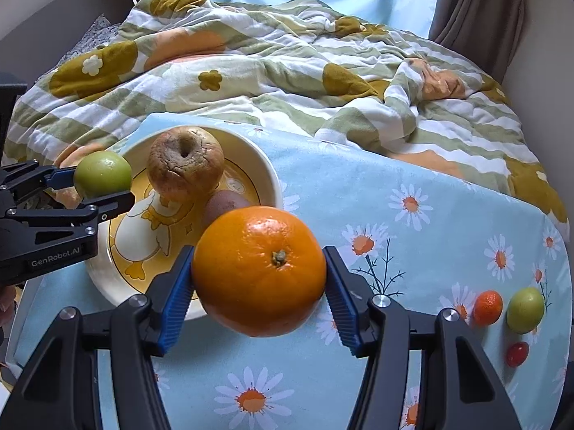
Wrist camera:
Question: At a constant speed, which of the wrinkled brown apple at (x=185, y=158) or the big orange at (x=257, y=269) would the camera reach sooner if heading straight for it?
Answer: the big orange

Question: Cutting a taut straight cable from the camera to each object, which object, the wrinkled brown apple at (x=185, y=158) or the big orange at (x=257, y=269), gets the shorter cable?
Answer: the big orange

